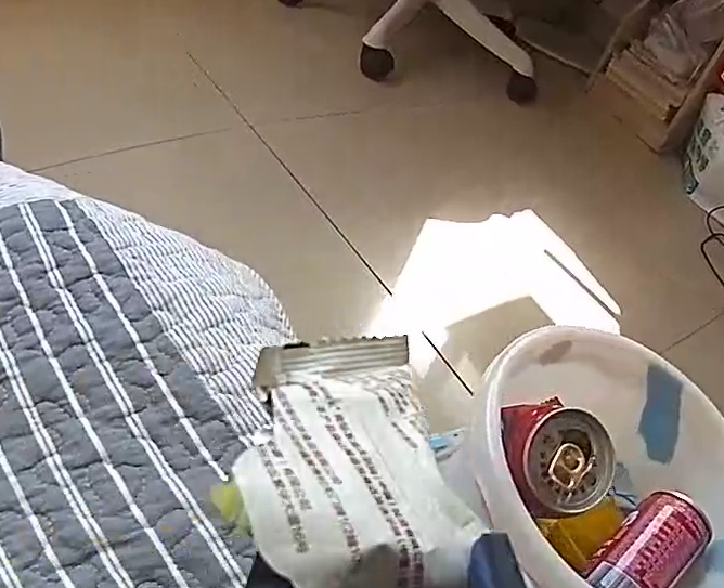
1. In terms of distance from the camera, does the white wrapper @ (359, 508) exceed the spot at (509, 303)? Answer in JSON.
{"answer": false}
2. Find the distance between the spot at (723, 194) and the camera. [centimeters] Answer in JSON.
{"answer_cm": 112.9}
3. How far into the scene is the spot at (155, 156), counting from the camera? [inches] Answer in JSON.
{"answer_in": 32.9}
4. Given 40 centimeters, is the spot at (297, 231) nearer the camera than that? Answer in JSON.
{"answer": false}
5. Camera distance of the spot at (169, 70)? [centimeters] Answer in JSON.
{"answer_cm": 99.1}
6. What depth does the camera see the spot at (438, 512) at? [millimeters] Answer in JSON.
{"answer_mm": 113}
